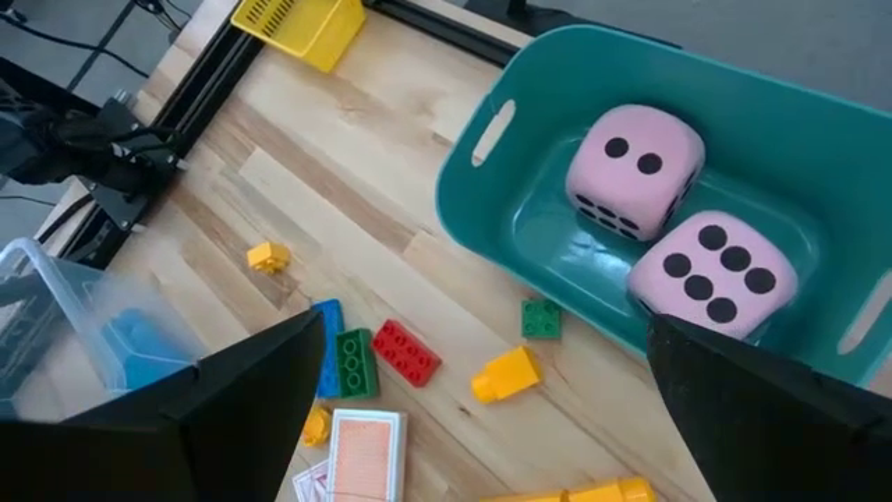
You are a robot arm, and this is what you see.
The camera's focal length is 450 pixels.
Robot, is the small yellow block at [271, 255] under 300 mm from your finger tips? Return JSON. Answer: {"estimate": false}
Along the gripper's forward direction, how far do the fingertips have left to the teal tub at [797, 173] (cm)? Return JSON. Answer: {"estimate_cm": 22.7}
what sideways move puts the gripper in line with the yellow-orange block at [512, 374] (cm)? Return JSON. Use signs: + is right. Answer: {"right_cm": 4.3}
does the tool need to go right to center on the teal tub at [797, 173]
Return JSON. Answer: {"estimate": true}
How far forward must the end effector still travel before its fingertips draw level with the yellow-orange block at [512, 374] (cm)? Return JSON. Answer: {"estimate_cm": 21.9}
